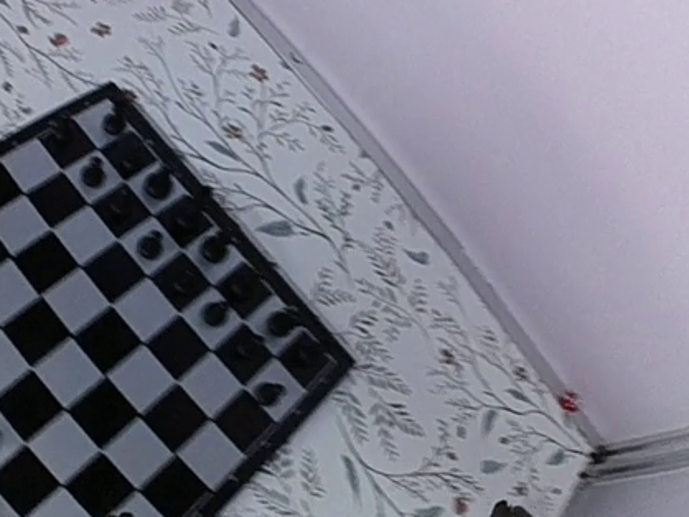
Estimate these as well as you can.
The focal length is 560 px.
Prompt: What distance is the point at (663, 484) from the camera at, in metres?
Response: 0.481 m.

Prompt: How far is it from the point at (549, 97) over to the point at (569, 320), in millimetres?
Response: 218 mm.

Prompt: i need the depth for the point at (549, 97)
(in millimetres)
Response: 417 mm.

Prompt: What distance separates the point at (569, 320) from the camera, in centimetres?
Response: 51.6 cm.

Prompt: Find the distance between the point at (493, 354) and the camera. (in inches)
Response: 19.7 in.

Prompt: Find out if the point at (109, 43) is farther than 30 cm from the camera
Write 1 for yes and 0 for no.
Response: 1

